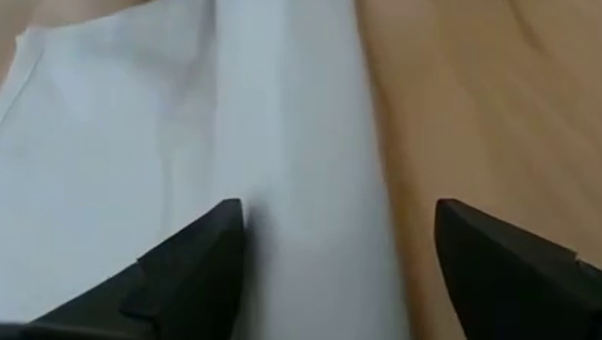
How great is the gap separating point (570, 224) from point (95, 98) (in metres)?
0.204

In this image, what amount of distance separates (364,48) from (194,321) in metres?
0.145

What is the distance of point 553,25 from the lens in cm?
16.9

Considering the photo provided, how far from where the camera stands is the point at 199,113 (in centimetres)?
19.8

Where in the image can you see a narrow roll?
[313,171]

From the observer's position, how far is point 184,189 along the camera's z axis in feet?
0.576

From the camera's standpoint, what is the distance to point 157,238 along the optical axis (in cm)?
16.6

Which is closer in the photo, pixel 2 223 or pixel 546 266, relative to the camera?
pixel 546 266

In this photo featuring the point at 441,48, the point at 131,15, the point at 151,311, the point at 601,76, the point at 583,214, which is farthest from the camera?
the point at 131,15

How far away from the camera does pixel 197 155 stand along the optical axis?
7.22 inches

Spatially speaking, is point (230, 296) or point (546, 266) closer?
point (546, 266)

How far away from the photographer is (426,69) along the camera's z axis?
6.89 inches

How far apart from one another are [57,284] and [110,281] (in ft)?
0.384

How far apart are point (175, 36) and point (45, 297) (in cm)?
13.8

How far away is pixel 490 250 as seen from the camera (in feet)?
0.270

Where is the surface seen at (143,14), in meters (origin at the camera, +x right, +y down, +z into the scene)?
(-0.089, -0.088, 0.265)

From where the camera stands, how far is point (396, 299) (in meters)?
0.125

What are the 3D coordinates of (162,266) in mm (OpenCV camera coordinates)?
(-21, 15, 74)
